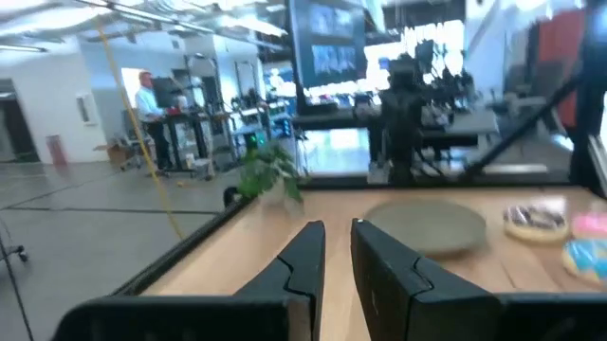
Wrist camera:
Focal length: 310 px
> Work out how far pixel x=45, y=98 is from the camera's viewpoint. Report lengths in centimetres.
503.6 cm
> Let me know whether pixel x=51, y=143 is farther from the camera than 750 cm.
no
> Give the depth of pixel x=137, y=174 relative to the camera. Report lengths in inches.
182.6 in
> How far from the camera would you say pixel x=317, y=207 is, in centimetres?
68.5 cm
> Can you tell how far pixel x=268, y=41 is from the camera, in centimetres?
502.4 cm
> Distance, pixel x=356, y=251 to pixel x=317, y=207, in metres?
0.594 m
